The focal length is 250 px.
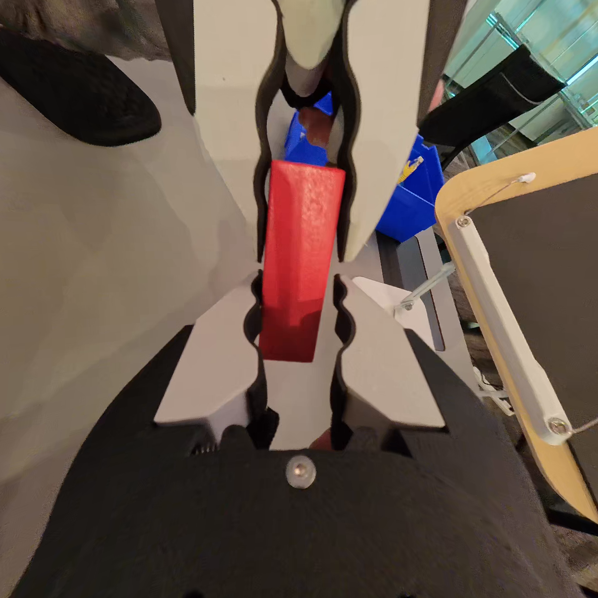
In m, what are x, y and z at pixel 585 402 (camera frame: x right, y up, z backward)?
(0.225, -0.082, -0.197)

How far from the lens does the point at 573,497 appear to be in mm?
188

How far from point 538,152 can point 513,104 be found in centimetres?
100.8

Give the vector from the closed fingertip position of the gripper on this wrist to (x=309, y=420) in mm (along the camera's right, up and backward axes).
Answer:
(12, -155, -137)

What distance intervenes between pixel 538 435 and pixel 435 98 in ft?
0.838

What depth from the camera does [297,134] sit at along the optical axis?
0.413m

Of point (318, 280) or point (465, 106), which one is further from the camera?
point (465, 106)

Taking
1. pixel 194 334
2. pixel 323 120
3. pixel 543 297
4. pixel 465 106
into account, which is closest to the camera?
pixel 194 334

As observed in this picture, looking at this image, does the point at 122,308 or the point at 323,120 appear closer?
the point at 323,120

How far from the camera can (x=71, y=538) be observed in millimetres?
44

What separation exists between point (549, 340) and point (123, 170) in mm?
486

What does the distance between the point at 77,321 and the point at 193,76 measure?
246mm

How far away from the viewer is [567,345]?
0.211 m

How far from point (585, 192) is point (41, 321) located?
522 mm

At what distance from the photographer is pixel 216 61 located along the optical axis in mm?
82

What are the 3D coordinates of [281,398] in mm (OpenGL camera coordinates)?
(-20, -114, -286)

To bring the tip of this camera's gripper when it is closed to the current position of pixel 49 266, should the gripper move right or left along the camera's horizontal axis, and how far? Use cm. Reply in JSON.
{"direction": "left", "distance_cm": 24.0}

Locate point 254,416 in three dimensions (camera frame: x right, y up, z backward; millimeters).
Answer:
(-13, -35, -75)

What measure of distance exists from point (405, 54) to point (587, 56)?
6714 mm

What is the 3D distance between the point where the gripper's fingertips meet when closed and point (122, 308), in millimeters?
207

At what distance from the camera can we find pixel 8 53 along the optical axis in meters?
0.290

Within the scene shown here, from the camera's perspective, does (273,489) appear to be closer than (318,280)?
Yes

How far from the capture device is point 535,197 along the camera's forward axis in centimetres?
25.7

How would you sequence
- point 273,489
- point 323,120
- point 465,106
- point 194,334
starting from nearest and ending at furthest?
point 273,489
point 194,334
point 323,120
point 465,106

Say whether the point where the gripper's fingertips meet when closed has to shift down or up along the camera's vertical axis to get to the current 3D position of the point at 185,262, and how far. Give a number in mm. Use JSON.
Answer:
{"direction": "up", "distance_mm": 30}

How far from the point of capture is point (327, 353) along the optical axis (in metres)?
0.336

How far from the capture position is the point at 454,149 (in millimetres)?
1283
